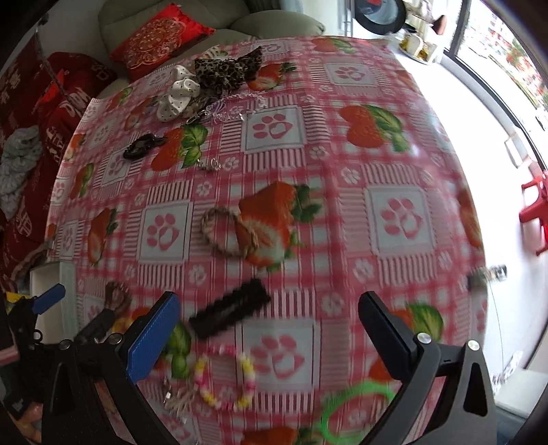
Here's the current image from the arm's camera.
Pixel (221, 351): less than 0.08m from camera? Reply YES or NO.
NO
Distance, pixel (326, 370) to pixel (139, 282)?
0.218m
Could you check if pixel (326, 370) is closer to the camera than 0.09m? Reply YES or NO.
NO
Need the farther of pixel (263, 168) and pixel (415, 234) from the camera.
pixel (263, 168)
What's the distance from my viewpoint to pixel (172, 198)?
0.227m
